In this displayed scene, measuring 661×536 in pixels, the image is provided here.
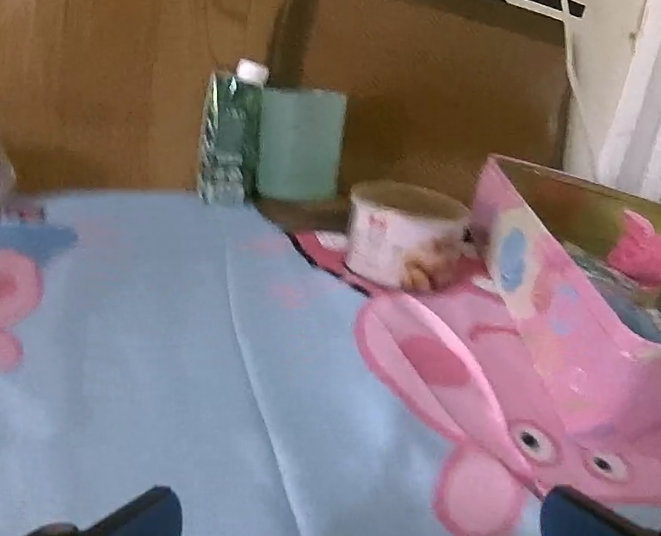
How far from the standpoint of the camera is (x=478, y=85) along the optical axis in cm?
59.9

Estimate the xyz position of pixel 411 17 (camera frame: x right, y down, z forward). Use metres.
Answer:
(0.078, -0.260, 0.547)

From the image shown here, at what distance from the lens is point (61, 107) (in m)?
0.50

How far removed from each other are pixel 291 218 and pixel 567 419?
288 millimetres

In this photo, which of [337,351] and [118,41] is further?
[118,41]

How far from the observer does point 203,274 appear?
14.60 inches

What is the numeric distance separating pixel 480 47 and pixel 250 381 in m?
0.47

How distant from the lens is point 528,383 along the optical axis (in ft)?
1.01

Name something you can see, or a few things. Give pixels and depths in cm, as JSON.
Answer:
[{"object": "teal cup", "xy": [300, 140], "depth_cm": 51.1}, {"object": "fluffy pink soft toy", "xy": [644, 248], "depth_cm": 41.8}, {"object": "small snack tub", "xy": [405, 237], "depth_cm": 37.8}, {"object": "green carton", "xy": [223, 136], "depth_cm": 49.8}]

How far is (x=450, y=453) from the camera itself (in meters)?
0.25

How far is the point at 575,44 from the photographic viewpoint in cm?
64.1

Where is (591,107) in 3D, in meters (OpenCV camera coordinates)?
(0.339, -0.225, 0.690)

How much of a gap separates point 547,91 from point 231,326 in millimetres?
498

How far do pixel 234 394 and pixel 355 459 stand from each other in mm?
67

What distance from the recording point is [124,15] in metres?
0.48

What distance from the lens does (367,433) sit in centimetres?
25.3

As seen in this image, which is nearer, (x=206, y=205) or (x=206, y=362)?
(x=206, y=362)

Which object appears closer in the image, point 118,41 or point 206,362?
point 206,362
